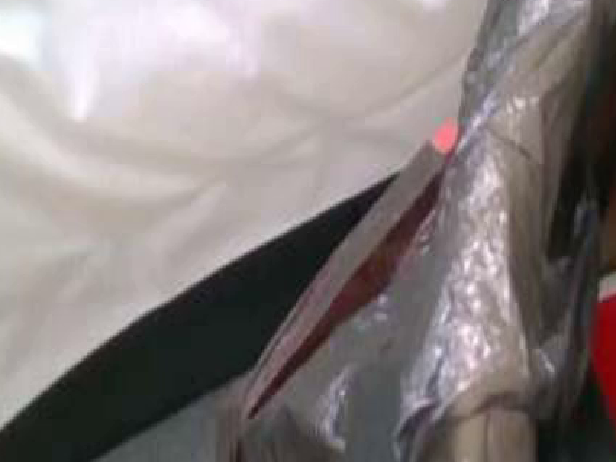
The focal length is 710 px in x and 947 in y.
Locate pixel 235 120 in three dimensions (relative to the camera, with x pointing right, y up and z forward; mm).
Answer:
(-30, 35, 318)

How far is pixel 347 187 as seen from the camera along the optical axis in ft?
1.248

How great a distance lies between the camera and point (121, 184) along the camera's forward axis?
1.020ft

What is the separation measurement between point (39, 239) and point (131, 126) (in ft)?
0.173

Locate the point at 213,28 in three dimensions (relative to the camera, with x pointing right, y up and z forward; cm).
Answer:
(-3.6, 6.0, 29.6)

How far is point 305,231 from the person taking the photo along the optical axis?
15.82 inches

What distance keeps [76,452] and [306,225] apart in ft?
0.545

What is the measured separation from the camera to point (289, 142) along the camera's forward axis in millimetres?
340

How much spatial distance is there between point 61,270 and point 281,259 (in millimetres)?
130

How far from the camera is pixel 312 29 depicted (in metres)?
0.310

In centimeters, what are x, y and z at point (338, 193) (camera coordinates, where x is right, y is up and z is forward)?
(1.7, 1.5, 38.2)

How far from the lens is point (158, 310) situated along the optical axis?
0.398m

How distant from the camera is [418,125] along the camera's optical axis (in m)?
0.370

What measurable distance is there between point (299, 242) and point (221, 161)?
92mm

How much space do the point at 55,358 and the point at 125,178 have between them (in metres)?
0.083

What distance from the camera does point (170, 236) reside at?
1.129 feet

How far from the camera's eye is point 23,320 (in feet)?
1.067

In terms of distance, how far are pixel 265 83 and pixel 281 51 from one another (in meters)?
0.012
